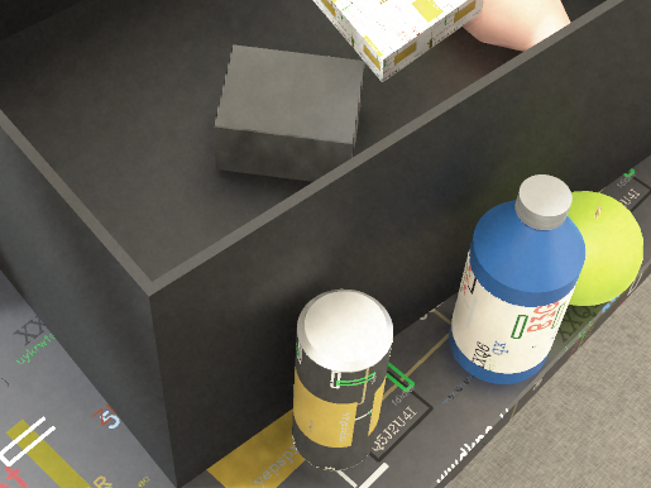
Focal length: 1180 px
**Question:** Looking at this photo, is the bottle seen at column 517, row 283 or the box seen at column 287, row 113 farther from where the picture was taken?
[A] the bottle
[B] the box
**Answer:** [B]

**Question:** How far away does the can seen at column 339, row 377 sit from the point where this was shot?
[A] 635 mm
[B] 1140 mm
[C] 353 mm
[D] 2047 mm
**Answer:** [A]

**Question:** Judging by depth only, is the spot at column 142, row 101 nearer to the viewer than the spot at column 621, row 319?
[A] No
[B] Yes
**Answer:** [B]

**Question:** Tell me the distance between the spot at column 99, row 20 and the spot at column 439, row 306.
[A] 805 mm
[B] 369 mm
[C] 1756 mm
[D] 169 mm
**Answer:** [B]

**Question:** What is the depth value of the spot at column 99, row 20?
[A] 952 mm
[B] 1352 mm
**Answer:** [A]

**Question:** The spot at column 520, row 427 is how far from the camera?
[A] 5780 mm
[B] 2991 mm
[C] 1548 mm
[D] 801 mm
**Answer:** [C]

**Question:** Is the spot at column 255, row 287 out past 300 mm from the camera?
[A] No
[B] Yes
**Answer:** [B]

**Question:** Estimate, in the real 3D scene, the distance from the can seen at column 339, row 377 to the box seen at column 287, row 113.
[A] 581 mm
[B] 120 mm
[C] 55 mm
[D] 264 mm
**Answer:** [D]

